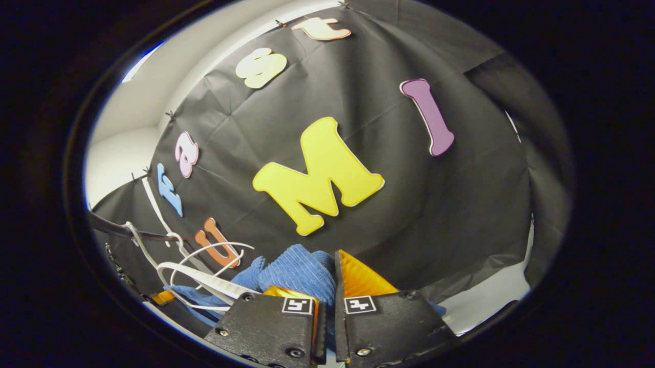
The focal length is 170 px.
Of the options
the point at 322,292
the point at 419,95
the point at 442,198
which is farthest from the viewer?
the point at 442,198

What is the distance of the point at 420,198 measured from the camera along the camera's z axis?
47.8cm

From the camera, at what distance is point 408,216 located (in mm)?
494

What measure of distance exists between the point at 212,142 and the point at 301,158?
0.39 meters

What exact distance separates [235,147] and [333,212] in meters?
0.43

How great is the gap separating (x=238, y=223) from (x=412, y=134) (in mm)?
723

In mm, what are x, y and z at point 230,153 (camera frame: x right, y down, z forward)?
(-360, -146, 511)

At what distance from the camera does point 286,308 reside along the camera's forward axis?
0.177 feet

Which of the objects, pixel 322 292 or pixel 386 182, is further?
pixel 386 182

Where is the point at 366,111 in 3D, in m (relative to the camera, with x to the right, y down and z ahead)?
(0.118, -0.267, 0.440)

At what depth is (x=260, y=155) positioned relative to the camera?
1.641 ft

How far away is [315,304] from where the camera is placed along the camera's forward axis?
60mm

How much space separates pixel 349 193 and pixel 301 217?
18.2cm

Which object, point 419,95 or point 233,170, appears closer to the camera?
point 419,95

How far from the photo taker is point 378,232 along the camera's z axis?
51.2 cm

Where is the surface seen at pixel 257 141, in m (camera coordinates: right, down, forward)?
(-0.238, -0.177, 0.493)

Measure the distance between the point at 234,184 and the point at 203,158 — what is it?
0.693 ft

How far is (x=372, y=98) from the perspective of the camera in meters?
0.43

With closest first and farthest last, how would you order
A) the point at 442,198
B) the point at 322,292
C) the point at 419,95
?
the point at 322,292 < the point at 419,95 < the point at 442,198

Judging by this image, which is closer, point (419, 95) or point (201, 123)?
point (419, 95)

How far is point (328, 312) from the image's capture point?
63mm

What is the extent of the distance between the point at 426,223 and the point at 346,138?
17.09 inches

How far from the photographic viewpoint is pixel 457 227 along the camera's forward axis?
1.676ft
